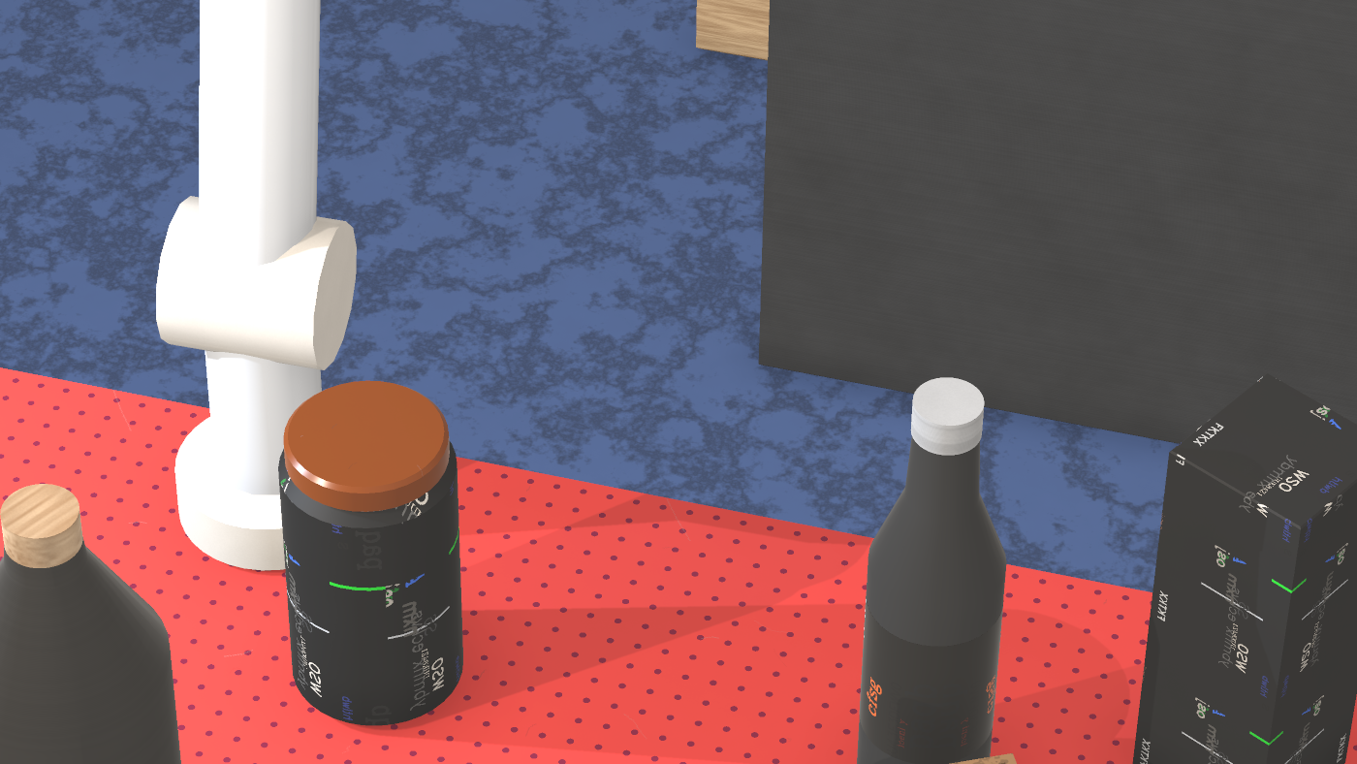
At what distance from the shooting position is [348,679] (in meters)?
1.980

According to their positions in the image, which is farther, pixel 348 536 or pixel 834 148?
pixel 834 148

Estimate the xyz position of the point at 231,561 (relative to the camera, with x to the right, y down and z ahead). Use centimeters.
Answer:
(-21.3, 8.5, 207.6)

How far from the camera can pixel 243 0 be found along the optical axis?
1913 mm

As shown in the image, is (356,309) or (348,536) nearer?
(348,536)

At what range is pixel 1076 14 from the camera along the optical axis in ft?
10.454

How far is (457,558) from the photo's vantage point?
1974 mm

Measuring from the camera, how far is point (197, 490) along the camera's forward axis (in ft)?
6.795

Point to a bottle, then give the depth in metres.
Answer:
[933, 596], 1.870 metres

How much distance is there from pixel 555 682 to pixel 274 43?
12.99 inches

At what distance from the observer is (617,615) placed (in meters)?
2.062

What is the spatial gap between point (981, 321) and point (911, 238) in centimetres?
9.3

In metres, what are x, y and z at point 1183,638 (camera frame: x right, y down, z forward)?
(0.221, 0.112, 1.917)

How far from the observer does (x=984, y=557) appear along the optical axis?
1.872 m

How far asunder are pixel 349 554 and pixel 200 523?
168 millimetres

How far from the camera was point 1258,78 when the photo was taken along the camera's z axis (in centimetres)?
318.0

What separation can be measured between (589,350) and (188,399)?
0.323 meters

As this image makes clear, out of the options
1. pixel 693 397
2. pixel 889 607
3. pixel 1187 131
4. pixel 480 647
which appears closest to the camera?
pixel 889 607
